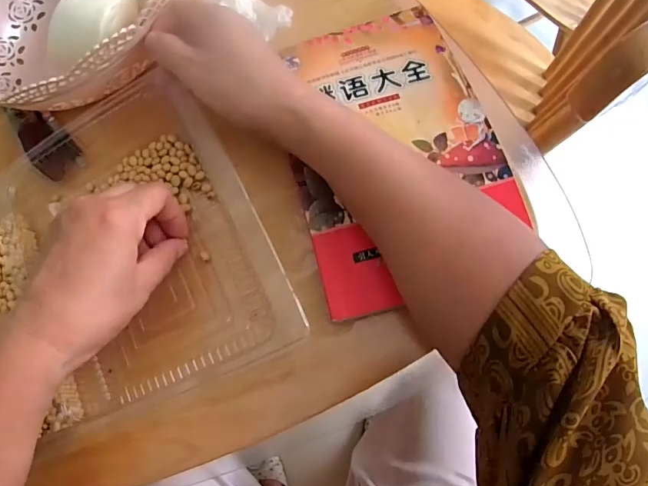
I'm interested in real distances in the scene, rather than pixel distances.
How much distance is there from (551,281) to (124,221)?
9.13 inches

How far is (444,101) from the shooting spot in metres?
0.32

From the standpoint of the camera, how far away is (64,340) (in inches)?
8.52

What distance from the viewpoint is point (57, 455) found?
10.98 inches

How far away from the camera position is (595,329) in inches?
8.32

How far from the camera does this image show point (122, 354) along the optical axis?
0.30m

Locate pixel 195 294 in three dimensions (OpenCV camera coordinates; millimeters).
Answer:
(-86, 35, 309)

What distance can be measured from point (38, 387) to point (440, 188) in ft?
0.78

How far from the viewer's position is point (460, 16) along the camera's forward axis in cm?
75.8

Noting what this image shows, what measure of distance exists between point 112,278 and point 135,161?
0.440ft

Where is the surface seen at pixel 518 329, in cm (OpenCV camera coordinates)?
(10.0, 4.0, 22.0)

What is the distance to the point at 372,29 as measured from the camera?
0.35 metres

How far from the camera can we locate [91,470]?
278 millimetres

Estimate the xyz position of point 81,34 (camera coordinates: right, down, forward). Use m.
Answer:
(-0.178, -0.171, 0.311)

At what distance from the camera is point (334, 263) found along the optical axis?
299 mm
